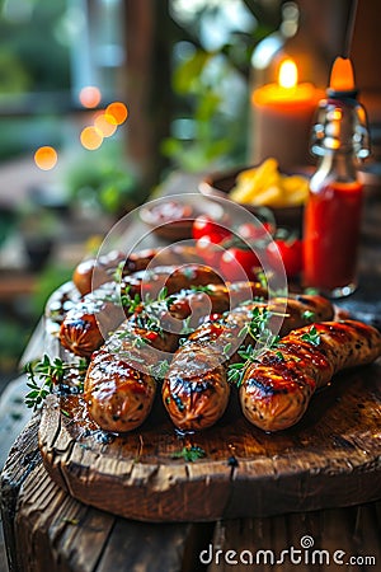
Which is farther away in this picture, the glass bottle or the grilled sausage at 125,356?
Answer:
the glass bottle
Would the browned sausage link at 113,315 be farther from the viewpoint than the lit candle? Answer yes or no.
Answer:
no
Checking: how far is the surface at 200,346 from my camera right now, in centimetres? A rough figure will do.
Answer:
63 cm
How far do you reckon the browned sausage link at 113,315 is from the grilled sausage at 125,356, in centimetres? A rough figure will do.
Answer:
5 cm
